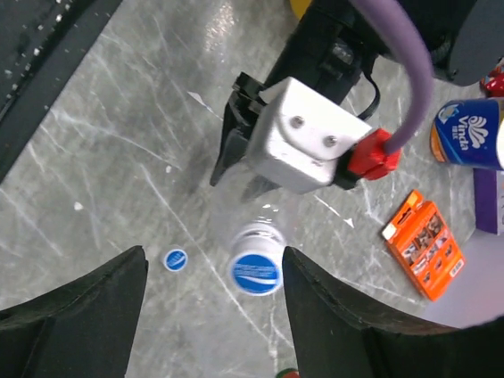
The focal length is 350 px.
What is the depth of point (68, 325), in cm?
7.8
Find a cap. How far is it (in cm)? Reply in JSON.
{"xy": [255, 267], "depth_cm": 17.7}
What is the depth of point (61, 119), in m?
0.351
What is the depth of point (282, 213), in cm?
20.8
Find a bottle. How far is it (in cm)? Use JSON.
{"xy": [252, 213], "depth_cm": 20.3}
